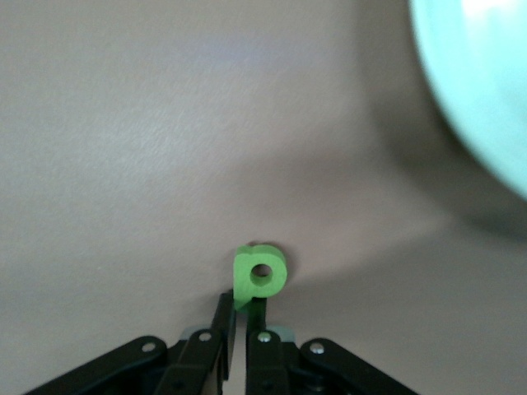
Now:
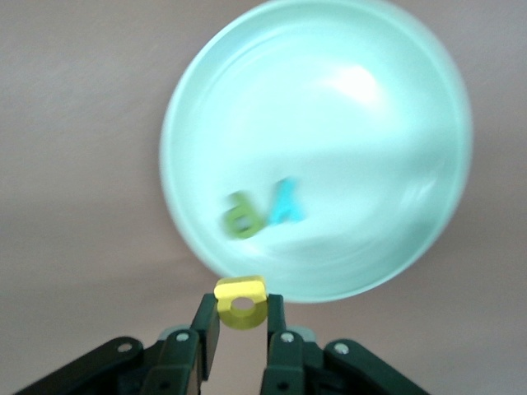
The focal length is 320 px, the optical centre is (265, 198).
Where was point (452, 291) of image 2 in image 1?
out of view
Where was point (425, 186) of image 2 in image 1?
out of view
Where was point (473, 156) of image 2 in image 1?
out of view
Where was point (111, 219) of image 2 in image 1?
[305, 175]
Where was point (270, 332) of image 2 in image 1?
on the gripper
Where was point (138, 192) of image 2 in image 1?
[341, 121]
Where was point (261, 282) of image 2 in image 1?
moved
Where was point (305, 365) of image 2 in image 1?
on the gripper
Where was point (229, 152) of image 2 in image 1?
[497, 0]
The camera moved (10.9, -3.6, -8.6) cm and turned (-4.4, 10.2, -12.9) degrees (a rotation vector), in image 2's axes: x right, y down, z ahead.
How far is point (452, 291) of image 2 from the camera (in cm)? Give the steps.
Match in image 1: out of view, so can't triangulate
Depth ≈ 26.1 cm
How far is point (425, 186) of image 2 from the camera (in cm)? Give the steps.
Match in image 1: out of view, so can't triangulate
Depth ≈ 22.5 cm
